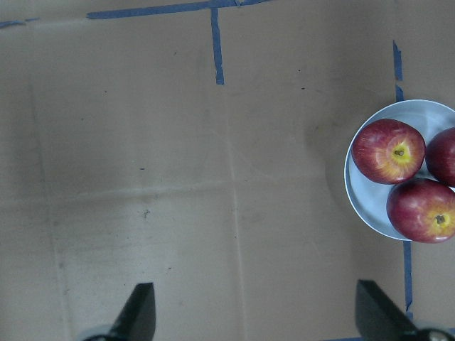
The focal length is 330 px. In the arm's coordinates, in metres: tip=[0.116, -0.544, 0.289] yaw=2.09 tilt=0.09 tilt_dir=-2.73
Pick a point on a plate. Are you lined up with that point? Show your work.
Plate: pixel (429, 116)
Where the gripper would land: (238, 211)
Error right in the picture ≈ 0.253 m
Error up in the picture ≈ 0.119 m
Picture right, in the arm's axes = (cos(yaw), sin(yaw)) = (cos(2.09), sin(2.09)) = (-0.496, 0.868)
Picture up, in the arm's axes = (-sin(yaw), cos(yaw)) = (-0.868, -0.496)
Move = error right * picture right + error up * picture up = 0.253 * (-0.496, 0.868) + 0.119 * (-0.868, -0.496) = (-0.229, 0.161) m
Target = tip + move = (0.116, -0.544) + (-0.229, 0.161) = (-0.113, -0.383) m
Length of the move = sqrt((-0.229)^2 + 0.161^2) = 0.280 m
Lined up (within 0.02 m)? 0.280 >= 0.02, so no
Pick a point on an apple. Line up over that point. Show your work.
Apple: pixel (389, 147)
Where the gripper would land: (238, 211)
Error right in the picture ≈ 0.172 m
Error up in the picture ≈ 0.078 m
Picture right, in the arm's axes = (cos(yaw), sin(yaw)) = (cos(2.09), sin(2.09)) = (-0.496, 0.868)
Picture up, in the arm's axes = (-sin(yaw), cos(yaw)) = (-0.868, -0.496)
Move = error right * picture right + error up * picture up = 0.172 * (-0.496, 0.868) + 0.078 * (-0.868, -0.496) = (-0.153, 0.111) m
Target = tip + move = (0.116, -0.544) + (-0.153, 0.111) = (-0.037, -0.433) m
Length of the move = sqrt((-0.153)^2 + 0.111^2) = 0.189 m
Already lined up (within 0.02 m)? 0.189 >= 0.02, so no
